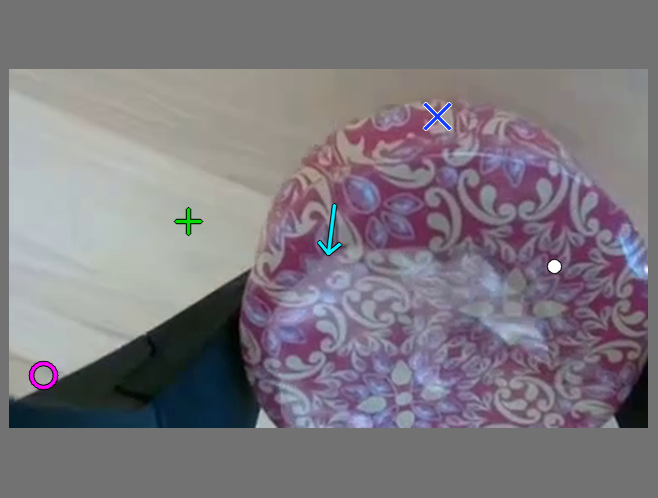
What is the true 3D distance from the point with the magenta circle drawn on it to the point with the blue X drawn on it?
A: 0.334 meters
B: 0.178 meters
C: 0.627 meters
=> B
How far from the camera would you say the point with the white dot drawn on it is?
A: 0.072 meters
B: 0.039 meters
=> A
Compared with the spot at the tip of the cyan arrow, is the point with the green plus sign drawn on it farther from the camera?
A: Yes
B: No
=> A
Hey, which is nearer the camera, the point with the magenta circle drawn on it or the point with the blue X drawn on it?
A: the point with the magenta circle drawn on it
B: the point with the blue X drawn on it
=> B
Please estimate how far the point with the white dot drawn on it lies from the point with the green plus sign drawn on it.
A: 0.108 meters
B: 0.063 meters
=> A
